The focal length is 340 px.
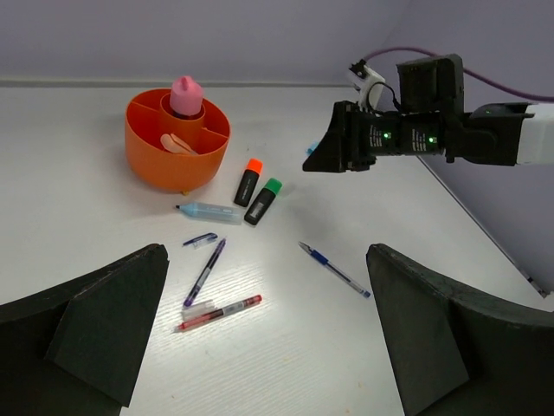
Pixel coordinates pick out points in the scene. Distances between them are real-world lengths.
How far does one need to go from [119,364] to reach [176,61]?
69.9cm

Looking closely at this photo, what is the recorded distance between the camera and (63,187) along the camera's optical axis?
1.505 ft

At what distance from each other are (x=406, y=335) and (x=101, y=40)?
68.6cm

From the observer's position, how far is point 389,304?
0.405 feet

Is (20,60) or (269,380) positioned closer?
(269,380)

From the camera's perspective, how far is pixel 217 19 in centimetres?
65.6

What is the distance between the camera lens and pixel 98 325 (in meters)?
0.10

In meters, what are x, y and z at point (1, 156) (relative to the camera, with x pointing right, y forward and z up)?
(-0.376, 0.453, 0.076)

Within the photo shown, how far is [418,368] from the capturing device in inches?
3.84

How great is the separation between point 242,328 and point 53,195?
30.6 cm

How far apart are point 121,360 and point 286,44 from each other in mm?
807

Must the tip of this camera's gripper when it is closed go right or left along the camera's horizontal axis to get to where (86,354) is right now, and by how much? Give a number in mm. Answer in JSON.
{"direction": "left", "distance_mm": 46}

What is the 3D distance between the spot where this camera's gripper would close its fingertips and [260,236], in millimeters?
382

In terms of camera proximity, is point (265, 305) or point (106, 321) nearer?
point (106, 321)

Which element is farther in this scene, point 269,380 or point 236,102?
point 236,102

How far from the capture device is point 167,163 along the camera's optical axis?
0.45 m

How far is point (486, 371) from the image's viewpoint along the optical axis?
65 mm

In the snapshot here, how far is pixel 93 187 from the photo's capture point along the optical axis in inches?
18.71

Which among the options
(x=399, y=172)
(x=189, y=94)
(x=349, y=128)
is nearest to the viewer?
(x=189, y=94)

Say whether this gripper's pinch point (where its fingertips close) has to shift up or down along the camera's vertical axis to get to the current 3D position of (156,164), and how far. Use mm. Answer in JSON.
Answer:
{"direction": "up", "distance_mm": 82}

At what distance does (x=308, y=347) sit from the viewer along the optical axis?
0.45 metres

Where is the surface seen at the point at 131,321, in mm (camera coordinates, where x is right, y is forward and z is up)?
(-51, 115, -37)

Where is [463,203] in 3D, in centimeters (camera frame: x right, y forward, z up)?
(46.1, 84.3, 2.4)

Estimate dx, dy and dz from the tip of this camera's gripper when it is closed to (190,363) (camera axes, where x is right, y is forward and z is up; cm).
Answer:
(-9.6, 23.3, -15.5)

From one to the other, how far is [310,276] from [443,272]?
11.20 inches

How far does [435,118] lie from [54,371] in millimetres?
434

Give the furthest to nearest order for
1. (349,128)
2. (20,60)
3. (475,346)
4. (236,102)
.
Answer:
(236,102)
(20,60)
(349,128)
(475,346)
